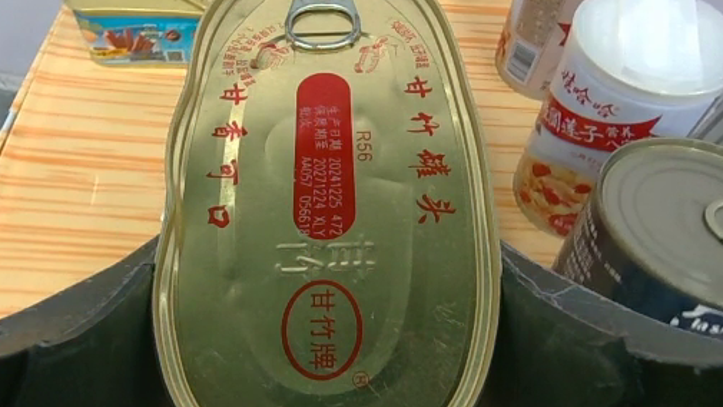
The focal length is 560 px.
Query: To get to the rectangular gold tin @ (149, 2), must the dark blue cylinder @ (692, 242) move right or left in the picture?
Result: left
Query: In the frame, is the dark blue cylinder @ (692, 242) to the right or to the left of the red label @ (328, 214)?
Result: right
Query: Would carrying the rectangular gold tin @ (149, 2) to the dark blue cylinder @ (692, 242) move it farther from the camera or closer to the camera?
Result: closer
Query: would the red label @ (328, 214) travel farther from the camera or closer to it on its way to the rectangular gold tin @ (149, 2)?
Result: farther
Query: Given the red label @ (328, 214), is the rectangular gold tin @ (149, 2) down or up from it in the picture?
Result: up
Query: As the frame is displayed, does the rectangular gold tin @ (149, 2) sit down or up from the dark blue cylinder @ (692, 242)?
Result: up
